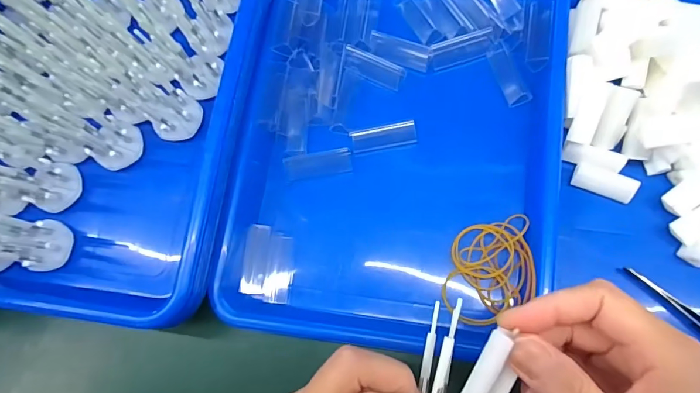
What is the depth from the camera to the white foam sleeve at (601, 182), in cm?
32.1
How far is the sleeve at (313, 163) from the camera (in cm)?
34.0
